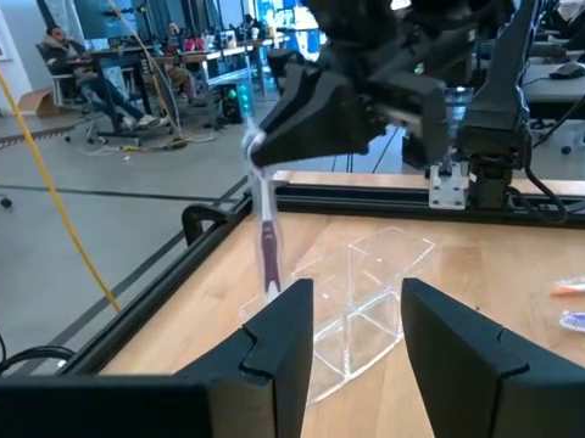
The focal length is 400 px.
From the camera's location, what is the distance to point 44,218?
9.505 ft

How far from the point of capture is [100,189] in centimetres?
330.4

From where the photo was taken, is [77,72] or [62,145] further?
[62,145]

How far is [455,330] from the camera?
0.071 m

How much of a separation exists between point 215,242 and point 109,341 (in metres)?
0.197

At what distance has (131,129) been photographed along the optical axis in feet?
14.582

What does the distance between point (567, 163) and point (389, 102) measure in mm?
3235

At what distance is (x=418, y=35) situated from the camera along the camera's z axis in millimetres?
284

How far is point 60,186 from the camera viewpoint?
11.283 feet

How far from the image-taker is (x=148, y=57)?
13.571 feet

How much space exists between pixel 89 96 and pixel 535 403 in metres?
4.978

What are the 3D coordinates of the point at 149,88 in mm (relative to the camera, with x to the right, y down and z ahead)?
(-1600, -1471, 4541)

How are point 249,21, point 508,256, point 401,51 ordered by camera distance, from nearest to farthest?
point 401,51
point 508,256
point 249,21

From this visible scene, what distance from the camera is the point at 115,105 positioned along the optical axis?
4.367 metres

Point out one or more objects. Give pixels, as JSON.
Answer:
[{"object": "wrapped toothbrush", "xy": [267, 237]}]

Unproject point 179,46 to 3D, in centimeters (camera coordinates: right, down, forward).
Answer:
(-122.8, -189.0, 441.3)

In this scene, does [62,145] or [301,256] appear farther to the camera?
[62,145]

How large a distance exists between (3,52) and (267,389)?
662.1cm
